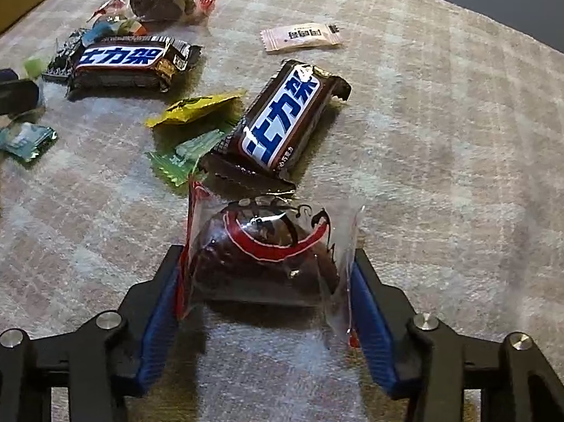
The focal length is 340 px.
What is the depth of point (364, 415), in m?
0.093
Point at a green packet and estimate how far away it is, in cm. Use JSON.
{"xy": [175, 164], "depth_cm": 15.0}
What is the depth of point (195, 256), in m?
0.106
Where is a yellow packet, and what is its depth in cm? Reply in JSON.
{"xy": [191, 109], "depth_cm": 15.0}
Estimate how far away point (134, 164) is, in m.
0.154
